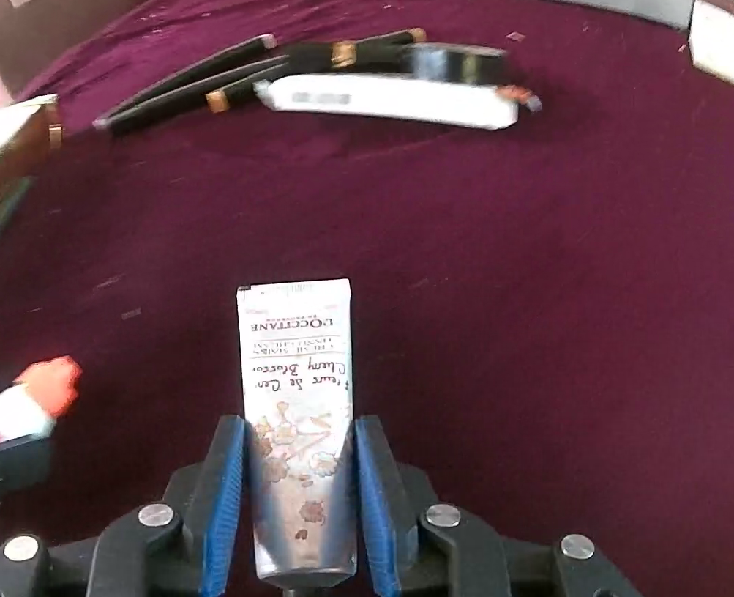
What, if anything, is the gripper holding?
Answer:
The gripper is holding a L'Occitane tube decorated with flowers between its two blue-padded fingers.
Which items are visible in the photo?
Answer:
The photo shows a flowered tube, a gripper with blue pads, several slender black items with gold-coloured bands, a long white item, a partly visible red and white object, and other partly visible items at the edges, all on or around a dark purple cloth.
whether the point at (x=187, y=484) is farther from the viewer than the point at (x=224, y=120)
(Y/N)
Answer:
N
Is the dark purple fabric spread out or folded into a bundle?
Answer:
The dark purple fabric is spread out across the surface.
